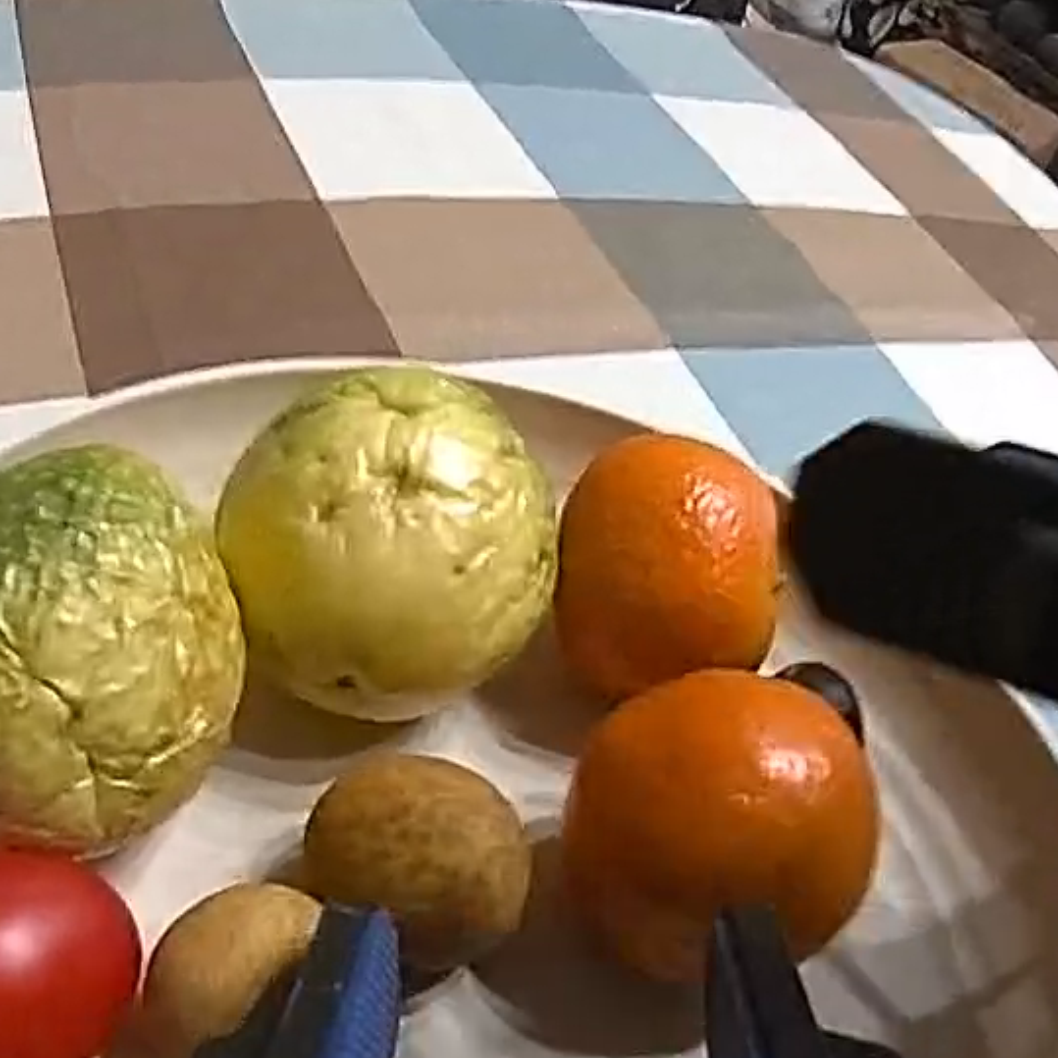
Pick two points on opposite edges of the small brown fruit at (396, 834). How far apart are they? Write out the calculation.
Actual span ~ 2.8 cm
Opposite edges: (332, 785), (517, 927)
Span in the image = sqrt((517 - 332)**2 + (927 - 785)**2) = 233 px
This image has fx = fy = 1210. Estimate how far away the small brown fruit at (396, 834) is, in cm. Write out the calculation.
Depth = focal length * actual span / span in the image = 1210 * 2.8 / 233 = 14.5 cm
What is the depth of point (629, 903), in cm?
13.9
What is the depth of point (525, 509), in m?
0.155
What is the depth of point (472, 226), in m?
0.277
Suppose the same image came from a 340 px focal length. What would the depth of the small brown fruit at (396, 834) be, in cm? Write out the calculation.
Depth = focal length * actual span / span in the image = 340 * 2.8 / 233 = 4.1 cm
